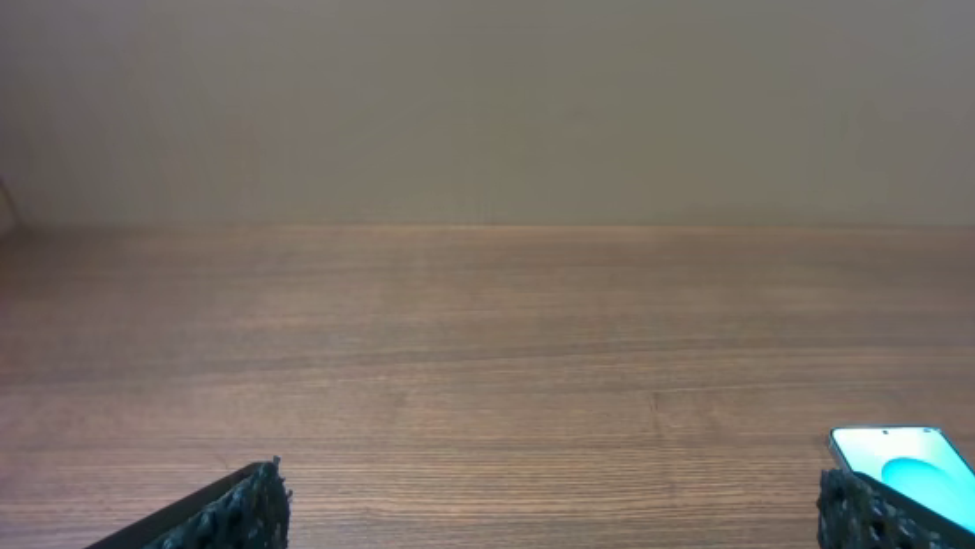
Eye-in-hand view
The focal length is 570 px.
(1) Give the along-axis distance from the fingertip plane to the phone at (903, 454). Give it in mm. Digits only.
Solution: 185
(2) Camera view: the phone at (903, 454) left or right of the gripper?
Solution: right
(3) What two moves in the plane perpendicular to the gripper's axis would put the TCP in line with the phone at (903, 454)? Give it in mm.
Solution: right: 197, then down: 156
